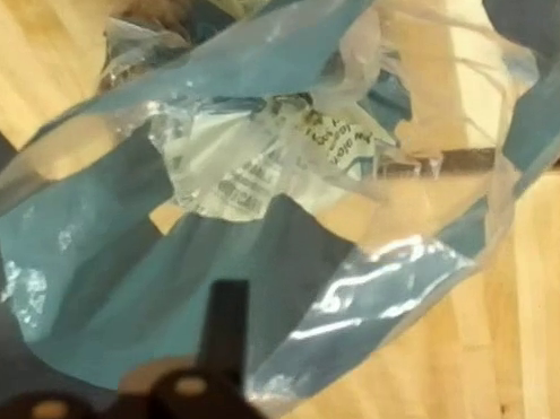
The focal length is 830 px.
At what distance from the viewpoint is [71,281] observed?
10.30 inches

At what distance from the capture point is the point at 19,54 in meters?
0.505

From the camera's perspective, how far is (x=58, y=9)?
46.7 centimetres

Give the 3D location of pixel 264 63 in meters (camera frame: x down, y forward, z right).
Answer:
(-0.036, 0.208, -0.004)

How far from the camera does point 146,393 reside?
0.118 metres

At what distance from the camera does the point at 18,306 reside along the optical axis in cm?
25.8

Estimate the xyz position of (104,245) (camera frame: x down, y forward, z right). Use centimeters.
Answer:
(1.1, 26.1, -5.5)

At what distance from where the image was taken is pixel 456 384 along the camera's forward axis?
858 mm

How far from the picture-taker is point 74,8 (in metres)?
0.465

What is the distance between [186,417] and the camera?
110 mm

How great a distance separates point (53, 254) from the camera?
25.8cm

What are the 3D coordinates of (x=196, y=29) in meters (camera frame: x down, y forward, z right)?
(-0.086, 0.402, -0.040)
